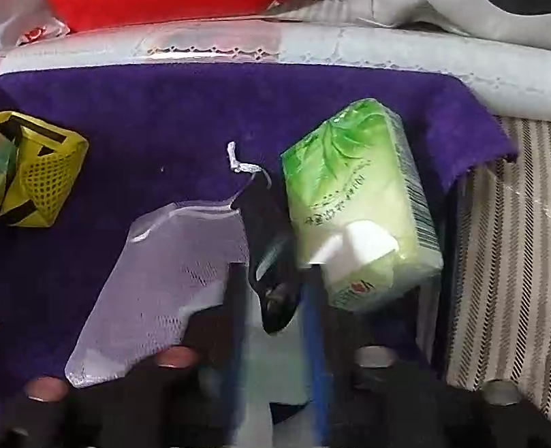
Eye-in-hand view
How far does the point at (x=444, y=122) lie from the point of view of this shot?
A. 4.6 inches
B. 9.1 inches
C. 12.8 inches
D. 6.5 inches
D.

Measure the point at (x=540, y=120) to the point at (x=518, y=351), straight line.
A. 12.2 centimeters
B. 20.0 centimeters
A.

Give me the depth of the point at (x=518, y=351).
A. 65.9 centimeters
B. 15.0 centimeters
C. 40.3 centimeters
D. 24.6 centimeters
B.

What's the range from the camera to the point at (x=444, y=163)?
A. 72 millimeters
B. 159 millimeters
B.

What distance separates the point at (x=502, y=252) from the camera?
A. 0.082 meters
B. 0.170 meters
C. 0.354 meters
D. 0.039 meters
B.

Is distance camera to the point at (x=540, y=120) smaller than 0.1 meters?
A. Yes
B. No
B.

